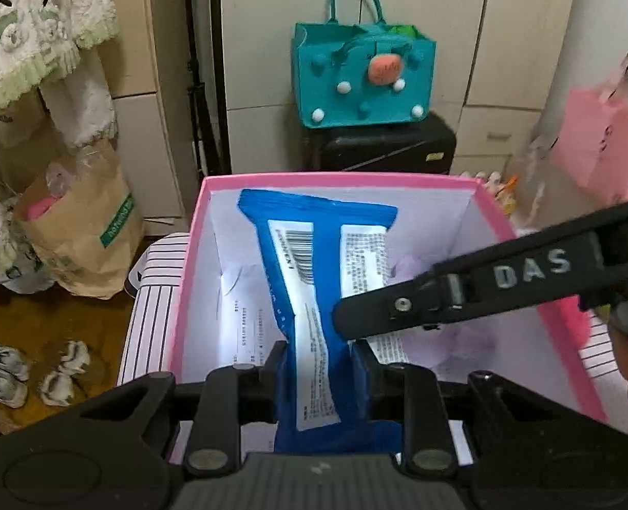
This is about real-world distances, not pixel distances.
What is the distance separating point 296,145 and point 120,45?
570mm

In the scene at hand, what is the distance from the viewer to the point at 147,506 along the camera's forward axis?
1.67 inches

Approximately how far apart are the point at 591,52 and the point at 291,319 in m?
1.257

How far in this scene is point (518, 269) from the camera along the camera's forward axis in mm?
93

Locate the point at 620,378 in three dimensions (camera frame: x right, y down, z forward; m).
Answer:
(0.294, 0.118, 0.265)

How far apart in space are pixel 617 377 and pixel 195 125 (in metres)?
1.243

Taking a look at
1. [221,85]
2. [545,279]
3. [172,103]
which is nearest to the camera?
[545,279]

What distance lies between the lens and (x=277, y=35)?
0.796 m

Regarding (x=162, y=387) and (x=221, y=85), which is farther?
(x=221, y=85)

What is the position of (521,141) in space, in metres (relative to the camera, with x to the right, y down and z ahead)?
(0.736, -0.404, 1.175)

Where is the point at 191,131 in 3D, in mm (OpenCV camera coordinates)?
(-401, -408, 1170)

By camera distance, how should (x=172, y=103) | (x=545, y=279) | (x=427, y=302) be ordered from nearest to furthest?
(x=545, y=279) < (x=427, y=302) < (x=172, y=103)

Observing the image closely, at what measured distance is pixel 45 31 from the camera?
20.21 inches

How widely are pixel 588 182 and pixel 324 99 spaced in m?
0.766

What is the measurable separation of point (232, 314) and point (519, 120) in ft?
3.990

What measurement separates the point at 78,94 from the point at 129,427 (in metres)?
1.010

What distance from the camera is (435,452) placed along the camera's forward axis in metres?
0.060

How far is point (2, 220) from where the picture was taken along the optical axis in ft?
1.849

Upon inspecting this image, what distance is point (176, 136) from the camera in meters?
1.082

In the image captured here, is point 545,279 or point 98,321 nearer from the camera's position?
point 545,279

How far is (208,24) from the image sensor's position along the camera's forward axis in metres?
0.895

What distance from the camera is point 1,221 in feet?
1.829

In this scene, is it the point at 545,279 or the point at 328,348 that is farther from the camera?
the point at 328,348
